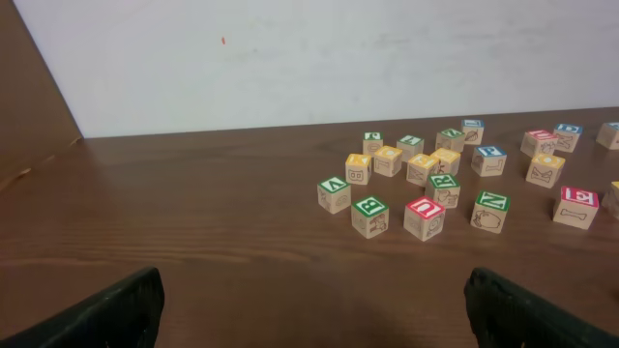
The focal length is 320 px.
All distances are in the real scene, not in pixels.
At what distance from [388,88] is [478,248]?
35.4 cm

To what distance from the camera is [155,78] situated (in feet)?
1.943

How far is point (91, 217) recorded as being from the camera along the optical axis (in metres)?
0.415

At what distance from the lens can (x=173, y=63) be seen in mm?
576

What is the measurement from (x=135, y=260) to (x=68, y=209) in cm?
18.6

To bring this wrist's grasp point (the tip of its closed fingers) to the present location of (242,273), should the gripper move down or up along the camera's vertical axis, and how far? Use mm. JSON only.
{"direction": "down", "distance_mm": 65}

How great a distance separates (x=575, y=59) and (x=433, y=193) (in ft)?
1.384

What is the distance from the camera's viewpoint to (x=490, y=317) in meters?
0.080

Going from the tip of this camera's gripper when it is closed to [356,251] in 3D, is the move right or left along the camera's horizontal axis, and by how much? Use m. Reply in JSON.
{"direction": "right", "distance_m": 0.047}

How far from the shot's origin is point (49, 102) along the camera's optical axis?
59.4 centimetres

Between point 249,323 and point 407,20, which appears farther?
point 407,20

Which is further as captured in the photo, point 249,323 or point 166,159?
point 166,159

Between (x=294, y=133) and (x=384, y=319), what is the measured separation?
0.397 m

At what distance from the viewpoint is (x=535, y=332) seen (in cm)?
6.4

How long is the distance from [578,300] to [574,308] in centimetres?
1.2

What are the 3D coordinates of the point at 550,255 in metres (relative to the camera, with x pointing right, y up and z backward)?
(0.229, -0.078, -0.298)

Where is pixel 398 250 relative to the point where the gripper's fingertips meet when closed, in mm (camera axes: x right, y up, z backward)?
(89, -44, -225)

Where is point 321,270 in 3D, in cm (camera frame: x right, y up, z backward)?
(0.9, -9.4, -30.8)

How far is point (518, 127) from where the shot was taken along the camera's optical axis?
53.4 centimetres

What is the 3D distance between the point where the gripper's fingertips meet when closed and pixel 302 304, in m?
0.199

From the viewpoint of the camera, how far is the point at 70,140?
63.3cm

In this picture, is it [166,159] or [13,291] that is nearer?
[13,291]

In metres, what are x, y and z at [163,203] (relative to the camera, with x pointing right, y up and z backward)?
(-0.203, -0.040, -0.429)

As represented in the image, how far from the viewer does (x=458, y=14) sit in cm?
51.0

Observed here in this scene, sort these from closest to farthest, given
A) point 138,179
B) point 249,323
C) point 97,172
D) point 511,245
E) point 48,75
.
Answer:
point 249,323
point 511,245
point 138,179
point 97,172
point 48,75

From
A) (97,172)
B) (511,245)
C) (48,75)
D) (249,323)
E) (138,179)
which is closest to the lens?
(249,323)

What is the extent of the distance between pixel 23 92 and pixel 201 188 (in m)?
0.397
